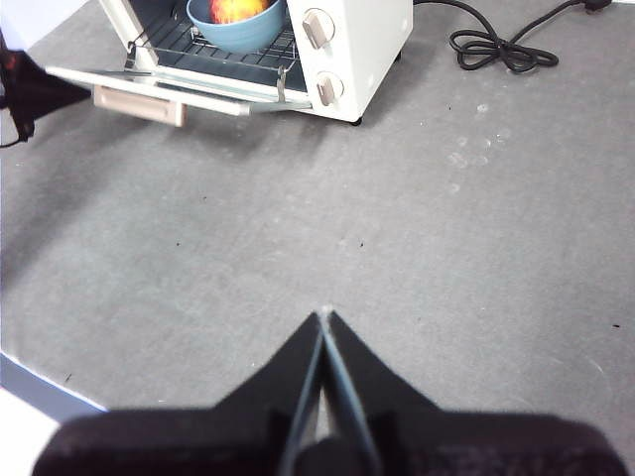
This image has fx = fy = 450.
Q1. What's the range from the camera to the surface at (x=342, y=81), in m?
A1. It's roughly 0.519 metres from the lens.

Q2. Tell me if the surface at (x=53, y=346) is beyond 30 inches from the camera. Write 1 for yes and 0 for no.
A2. 0

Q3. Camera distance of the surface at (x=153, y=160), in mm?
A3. 619 millimetres, roughly.

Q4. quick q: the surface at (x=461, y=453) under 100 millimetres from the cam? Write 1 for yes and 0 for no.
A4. 1

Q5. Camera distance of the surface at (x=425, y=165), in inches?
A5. About 21.3 inches from the camera.

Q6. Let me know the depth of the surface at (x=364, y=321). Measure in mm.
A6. Somewhere near 441 millimetres.

